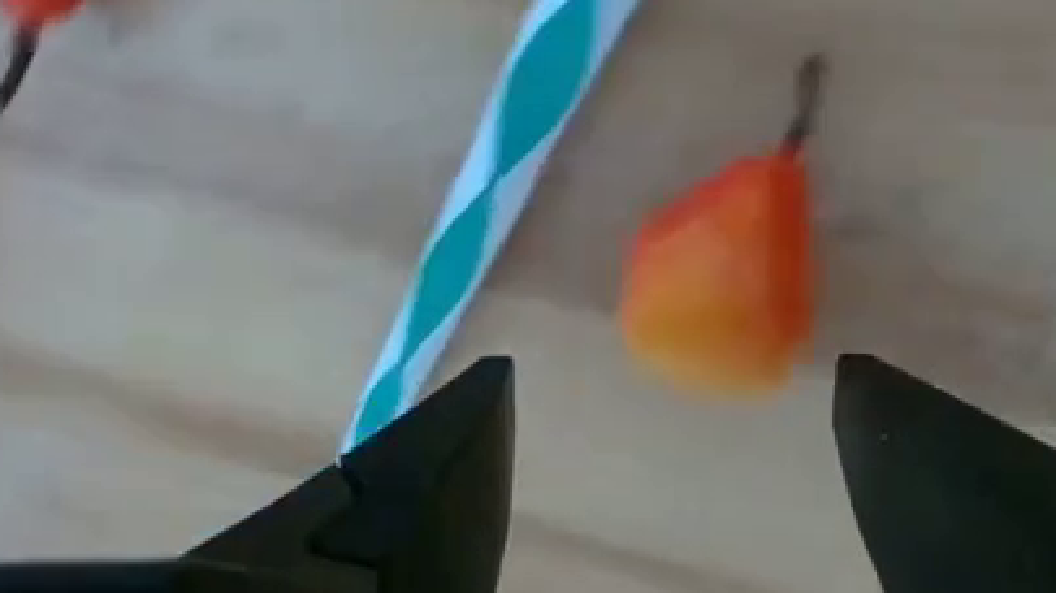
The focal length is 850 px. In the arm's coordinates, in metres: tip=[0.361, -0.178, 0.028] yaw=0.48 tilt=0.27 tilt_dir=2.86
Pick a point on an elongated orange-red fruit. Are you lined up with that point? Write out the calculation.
Elongated orange-red fruit: pixel (721, 284)
Spot straight below the gripper: (675, 369)
Error right in the image ≈ 0.006 m
Error up in the image ≈ 0.012 m
Image right, in the arm's axes = (cos(yaw), sin(yaw)) = (cos(0.48), sin(0.48)) = (0.887, 0.462)
Image up, in the arm's axes = (-sin(yaw), cos(yaw)) = (-0.462, 0.887)
Move = error right × image right + error up × image up = 0.006 × (0.887, 0.462) + 0.012 × (-0.462, 0.887) = (0.000, 0.013) m
Target = tip + move = (0.361, -0.178) + (0.000, 0.013) = (0.361, -0.165) m
Length of the move = √(0.000² + 0.013²) = 0.013 m
Lined up (within 0.02 m)? 0.013 < 0.02, so yes
